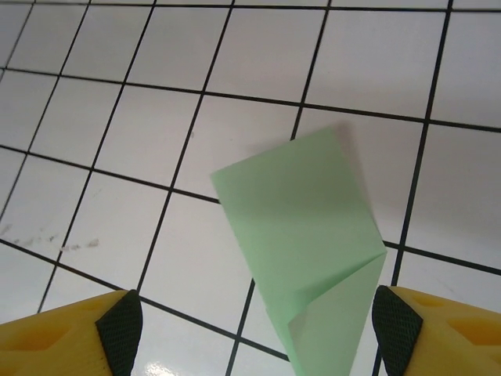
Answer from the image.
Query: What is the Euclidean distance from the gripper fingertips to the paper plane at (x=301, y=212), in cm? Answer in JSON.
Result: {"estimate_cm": 16.2}
